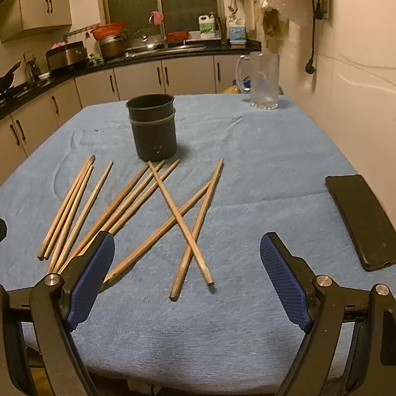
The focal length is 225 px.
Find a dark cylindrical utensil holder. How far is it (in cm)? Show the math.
Location: (154, 129)
Endpoints: (132, 131), (175, 124)
Apparent size = sqrt((175 - 132)**2 + (131 - 124)**2) = 44 px
True size ~ 7.5 cm
Depth = focal length * true size / apparent size = 225 * 7.5 / 44 = 38.4 cm
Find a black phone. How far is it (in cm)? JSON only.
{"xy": [364, 221], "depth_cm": 23.4}
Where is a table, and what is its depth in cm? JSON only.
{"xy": [264, 148], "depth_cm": 41.8}
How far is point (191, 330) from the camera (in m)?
0.171
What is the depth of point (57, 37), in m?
1.682
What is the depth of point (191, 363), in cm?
14.3
